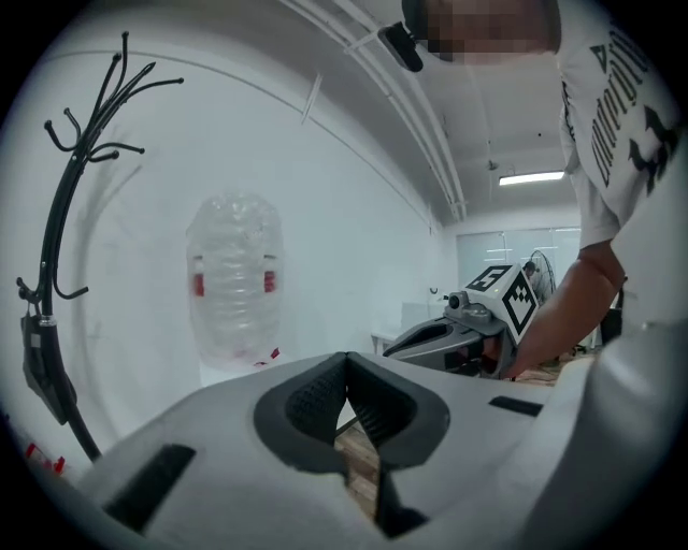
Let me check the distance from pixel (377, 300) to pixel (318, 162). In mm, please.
Approx. 1035 millimetres
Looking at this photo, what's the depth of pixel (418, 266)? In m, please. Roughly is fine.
Approx. 1.84 metres
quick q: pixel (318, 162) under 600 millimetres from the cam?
No
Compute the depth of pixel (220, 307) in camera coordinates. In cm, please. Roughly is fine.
Approx. 33 centimetres
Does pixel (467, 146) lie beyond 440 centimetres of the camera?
No
